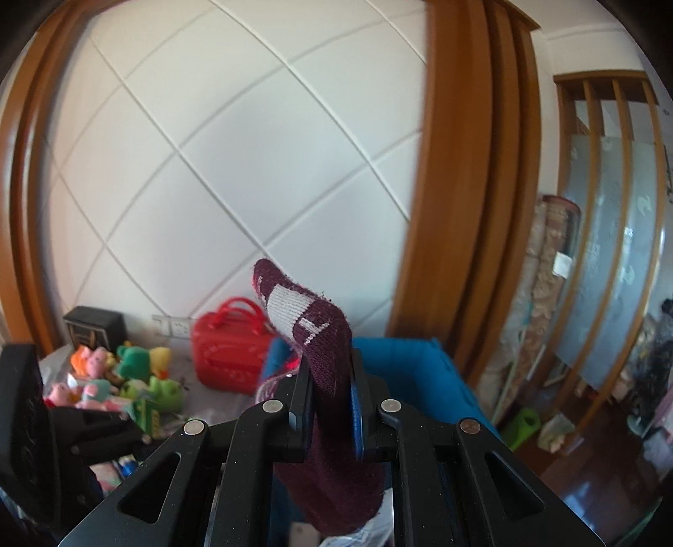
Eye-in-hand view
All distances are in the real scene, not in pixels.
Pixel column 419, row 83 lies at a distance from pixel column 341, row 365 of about 93.7 cm.
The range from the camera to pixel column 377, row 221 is 79.6 cm.
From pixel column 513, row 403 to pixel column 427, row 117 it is 137.9 cm.
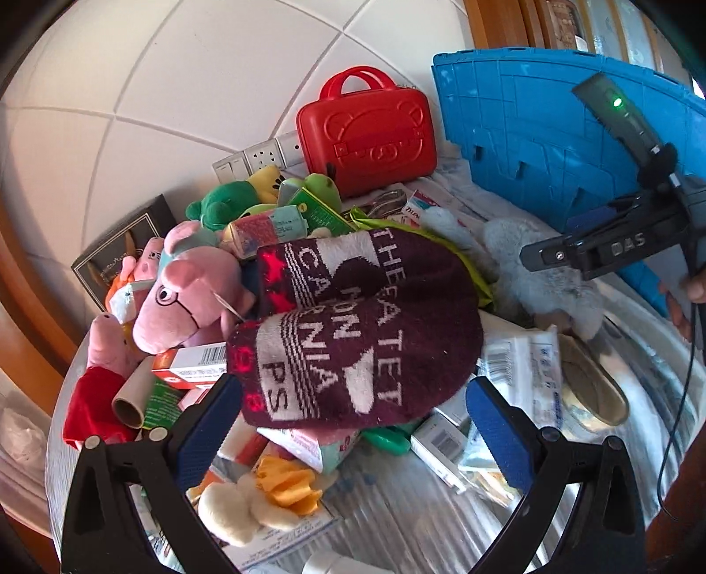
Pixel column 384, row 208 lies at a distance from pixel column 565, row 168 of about 27.4 cm.
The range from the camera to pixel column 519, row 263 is 19.5 cm.
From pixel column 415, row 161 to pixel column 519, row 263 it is 45.3 cm.
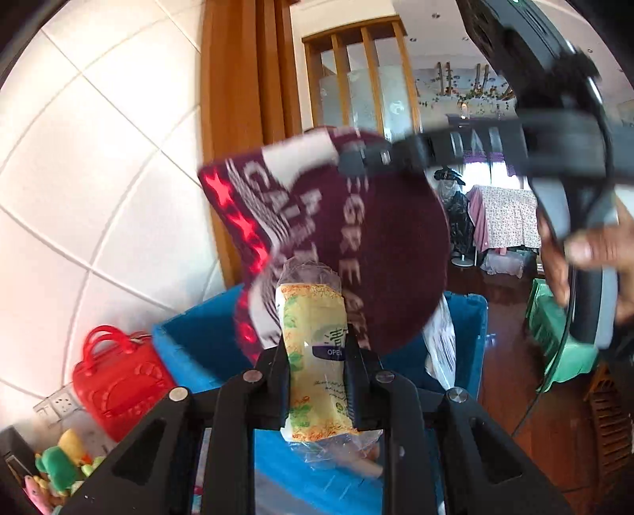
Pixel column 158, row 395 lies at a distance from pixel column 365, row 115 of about 165.0 cm.
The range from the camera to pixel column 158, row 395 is 46.2 cm.
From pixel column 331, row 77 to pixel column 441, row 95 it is 240.3 cm.
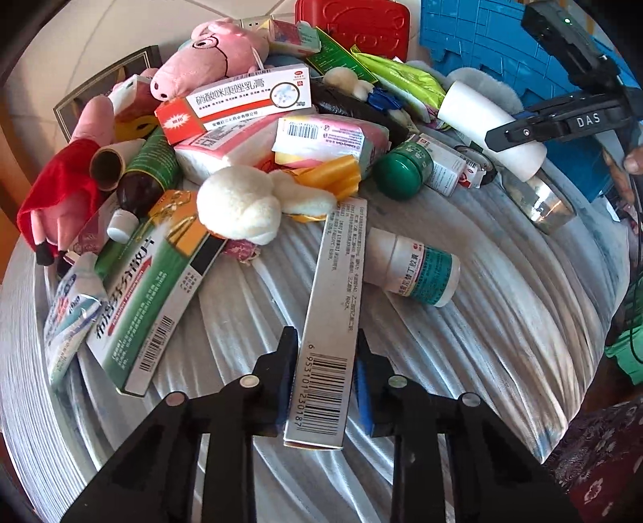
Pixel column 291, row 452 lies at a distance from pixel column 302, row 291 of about 9.4 cm.
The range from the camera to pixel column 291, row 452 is 9.9 cm.
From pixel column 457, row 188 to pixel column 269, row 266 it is 19.2 cm.
